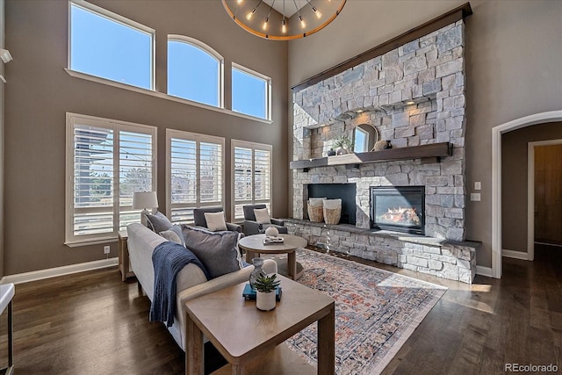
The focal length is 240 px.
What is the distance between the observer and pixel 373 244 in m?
4.35

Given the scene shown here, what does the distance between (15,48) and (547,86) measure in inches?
289

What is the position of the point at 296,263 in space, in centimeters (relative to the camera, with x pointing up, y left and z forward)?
(-119, -24, 374)

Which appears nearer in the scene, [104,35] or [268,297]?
[268,297]

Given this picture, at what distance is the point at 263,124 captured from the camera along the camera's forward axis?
634 cm

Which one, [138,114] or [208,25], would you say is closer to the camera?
[138,114]

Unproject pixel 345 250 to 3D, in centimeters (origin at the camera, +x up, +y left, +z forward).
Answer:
(-126, -129, 476)

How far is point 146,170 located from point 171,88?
1782mm

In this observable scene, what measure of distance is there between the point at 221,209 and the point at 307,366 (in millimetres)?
3750

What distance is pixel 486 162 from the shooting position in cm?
366

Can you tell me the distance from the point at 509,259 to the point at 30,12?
883cm

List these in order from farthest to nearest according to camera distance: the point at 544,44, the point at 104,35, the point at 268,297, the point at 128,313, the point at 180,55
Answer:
the point at 180,55, the point at 104,35, the point at 544,44, the point at 128,313, the point at 268,297

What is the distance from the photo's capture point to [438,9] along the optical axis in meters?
4.05

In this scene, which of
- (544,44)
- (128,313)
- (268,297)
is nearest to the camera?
(268,297)

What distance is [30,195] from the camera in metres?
3.44

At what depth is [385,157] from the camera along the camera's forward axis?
4281mm

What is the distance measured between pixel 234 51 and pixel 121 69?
2588mm

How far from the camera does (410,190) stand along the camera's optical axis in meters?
4.35

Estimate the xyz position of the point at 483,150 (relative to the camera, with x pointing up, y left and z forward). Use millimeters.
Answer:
(572, -3138, 3695)

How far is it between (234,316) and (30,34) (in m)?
4.92

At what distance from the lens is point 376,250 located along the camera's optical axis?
431 cm

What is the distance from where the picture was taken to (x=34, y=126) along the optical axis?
137 inches
